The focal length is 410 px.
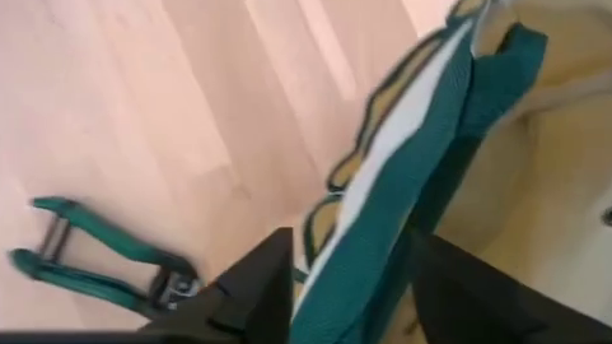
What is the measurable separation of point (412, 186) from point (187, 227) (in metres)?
0.190

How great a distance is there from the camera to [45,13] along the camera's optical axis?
11.01 inches

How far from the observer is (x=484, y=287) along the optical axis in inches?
2.81

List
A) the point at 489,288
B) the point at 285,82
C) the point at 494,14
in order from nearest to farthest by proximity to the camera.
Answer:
the point at 489,288 < the point at 494,14 < the point at 285,82

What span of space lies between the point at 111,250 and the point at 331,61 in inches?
7.57

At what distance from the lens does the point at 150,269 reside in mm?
277

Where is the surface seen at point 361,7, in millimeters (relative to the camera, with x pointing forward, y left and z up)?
(265, -36, 106)

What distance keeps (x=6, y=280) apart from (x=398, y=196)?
29.0cm

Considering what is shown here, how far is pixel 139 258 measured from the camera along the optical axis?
274 mm

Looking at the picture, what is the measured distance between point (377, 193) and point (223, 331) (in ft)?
0.254

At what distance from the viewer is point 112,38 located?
27.7cm

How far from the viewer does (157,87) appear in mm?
275

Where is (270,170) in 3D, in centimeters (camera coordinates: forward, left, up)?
(27.1, 2.3, 0.1)

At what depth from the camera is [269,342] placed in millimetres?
76

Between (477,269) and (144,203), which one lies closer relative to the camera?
(477,269)

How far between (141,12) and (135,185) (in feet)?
0.374

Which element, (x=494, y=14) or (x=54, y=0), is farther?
(x=54, y=0)

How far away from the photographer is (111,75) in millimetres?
277

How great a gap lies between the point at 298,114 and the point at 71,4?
16.8 cm

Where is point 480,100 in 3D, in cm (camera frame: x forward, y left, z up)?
(12.1, -5.2, 2.1)

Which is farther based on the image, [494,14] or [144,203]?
[144,203]

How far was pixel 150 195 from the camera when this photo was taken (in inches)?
10.88

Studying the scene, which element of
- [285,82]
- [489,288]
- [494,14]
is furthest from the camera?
[285,82]
